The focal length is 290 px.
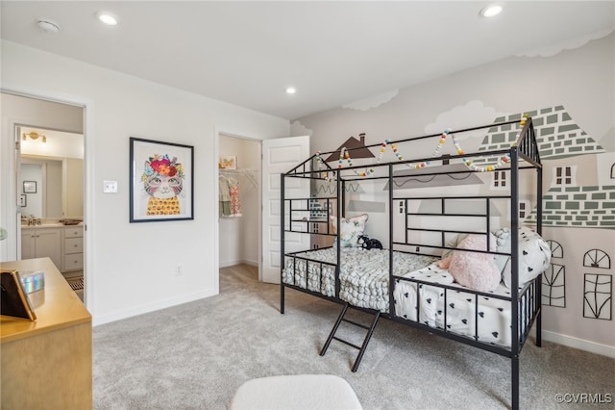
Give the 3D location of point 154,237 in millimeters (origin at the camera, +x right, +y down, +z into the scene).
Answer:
(-1662, 349, 3117)

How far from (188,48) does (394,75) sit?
1951 millimetres

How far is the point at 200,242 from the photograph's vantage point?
11.4ft

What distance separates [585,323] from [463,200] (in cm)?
129

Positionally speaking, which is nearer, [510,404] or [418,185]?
[510,404]

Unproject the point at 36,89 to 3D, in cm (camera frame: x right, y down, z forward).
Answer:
(-230, -97, 243)

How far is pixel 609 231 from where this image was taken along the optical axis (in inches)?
85.2

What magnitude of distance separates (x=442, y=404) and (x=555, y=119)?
7.68 ft

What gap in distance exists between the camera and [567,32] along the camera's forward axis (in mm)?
2197

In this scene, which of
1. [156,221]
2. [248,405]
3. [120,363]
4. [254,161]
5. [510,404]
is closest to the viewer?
[248,405]

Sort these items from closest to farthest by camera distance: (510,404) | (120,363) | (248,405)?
(248,405)
(510,404)
(120,363)

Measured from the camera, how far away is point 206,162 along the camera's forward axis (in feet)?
11.4

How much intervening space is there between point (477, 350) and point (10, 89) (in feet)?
13.9

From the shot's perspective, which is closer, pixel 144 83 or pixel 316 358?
pixel 316 358

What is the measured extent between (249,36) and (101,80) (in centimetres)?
162

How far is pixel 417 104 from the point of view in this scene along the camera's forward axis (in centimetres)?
312

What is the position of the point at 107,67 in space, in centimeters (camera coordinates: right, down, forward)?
(-193, -132, 277)

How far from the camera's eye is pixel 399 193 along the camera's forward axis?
3.20 metres

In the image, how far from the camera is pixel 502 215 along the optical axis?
2574mm

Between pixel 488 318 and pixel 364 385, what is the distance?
0.86m

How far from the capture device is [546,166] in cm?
239

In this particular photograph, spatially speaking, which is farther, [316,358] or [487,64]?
[487,64]

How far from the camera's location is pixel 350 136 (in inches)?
148
